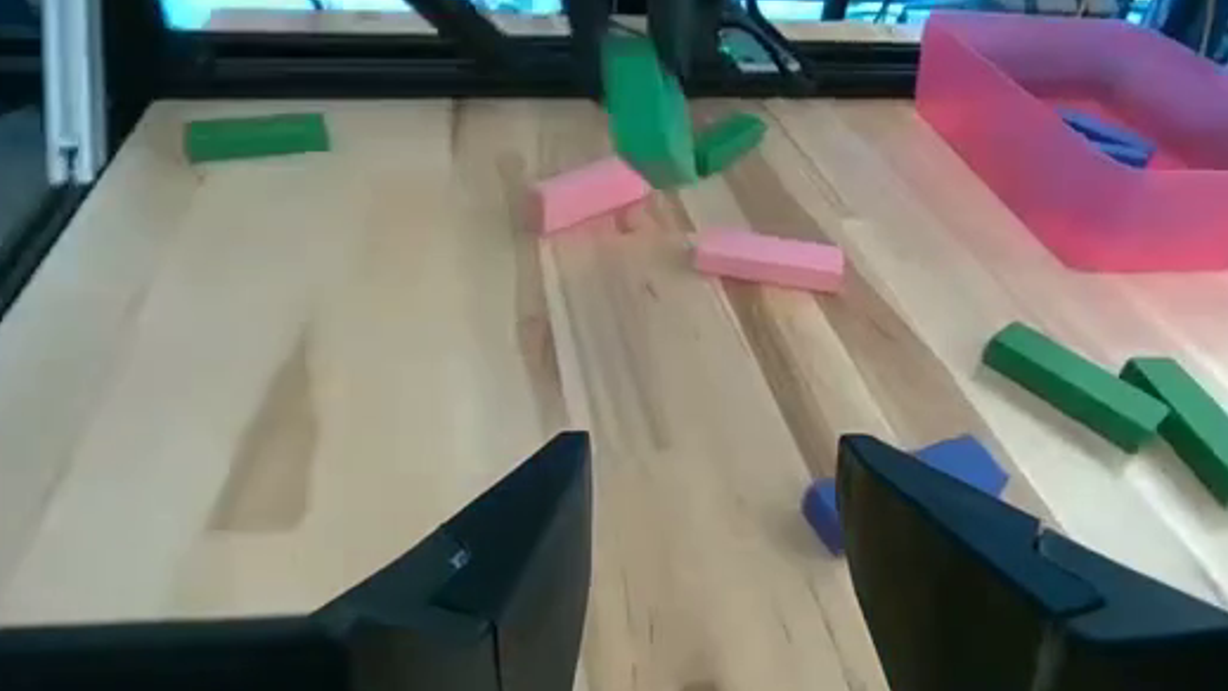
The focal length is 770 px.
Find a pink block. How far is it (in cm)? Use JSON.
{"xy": [748, 256], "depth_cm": 38.7}
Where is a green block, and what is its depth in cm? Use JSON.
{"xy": [1106, 403], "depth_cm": 32.3}
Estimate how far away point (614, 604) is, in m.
0.246
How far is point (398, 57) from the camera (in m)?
0.535
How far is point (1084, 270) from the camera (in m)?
0.432
